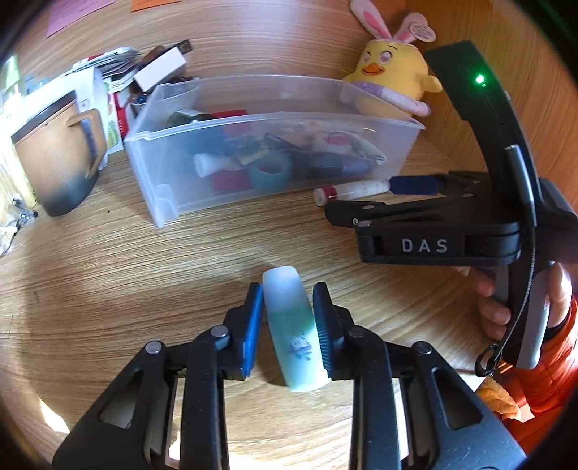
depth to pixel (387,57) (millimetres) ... 256
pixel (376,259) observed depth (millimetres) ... 106
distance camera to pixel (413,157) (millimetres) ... 287
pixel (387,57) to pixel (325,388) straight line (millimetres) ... 434
